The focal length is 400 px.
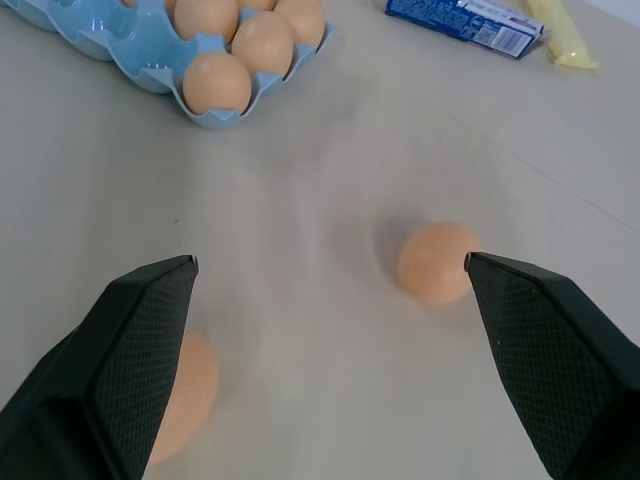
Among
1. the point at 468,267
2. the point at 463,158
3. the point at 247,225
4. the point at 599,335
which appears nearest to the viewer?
the point at 599,335

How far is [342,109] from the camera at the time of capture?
0.306 meters

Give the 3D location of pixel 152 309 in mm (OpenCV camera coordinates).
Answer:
(-30, 13, 74)

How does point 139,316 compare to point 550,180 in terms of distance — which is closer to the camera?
point 139,316

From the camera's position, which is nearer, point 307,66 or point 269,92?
point 269,92

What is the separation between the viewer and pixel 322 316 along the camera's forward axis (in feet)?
0.679

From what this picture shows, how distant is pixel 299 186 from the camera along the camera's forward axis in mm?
254

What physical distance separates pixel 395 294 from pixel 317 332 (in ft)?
0.172

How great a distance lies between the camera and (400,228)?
0.252 m

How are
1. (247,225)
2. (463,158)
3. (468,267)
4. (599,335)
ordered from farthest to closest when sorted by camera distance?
1. (463,158)
2. (247,225)
3. (468,267)
4. (599,335)

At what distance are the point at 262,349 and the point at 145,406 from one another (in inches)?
4.81

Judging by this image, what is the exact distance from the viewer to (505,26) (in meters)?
0.390

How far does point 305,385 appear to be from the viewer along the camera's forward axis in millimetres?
185

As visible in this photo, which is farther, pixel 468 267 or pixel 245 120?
pixel 245 120

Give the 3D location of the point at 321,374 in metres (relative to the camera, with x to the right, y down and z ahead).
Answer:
(0.004, 0.065, 0.189)

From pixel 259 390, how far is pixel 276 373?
0.036 ft

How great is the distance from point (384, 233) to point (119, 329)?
20.0cm

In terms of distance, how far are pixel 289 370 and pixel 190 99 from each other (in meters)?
0.169

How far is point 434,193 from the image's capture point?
10.93 inches

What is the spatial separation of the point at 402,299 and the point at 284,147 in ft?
0.420

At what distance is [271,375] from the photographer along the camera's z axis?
18.4 cm

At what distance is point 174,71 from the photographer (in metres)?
0.255

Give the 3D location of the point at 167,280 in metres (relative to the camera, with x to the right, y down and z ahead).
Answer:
(-0.031, 0.009, 0.083)
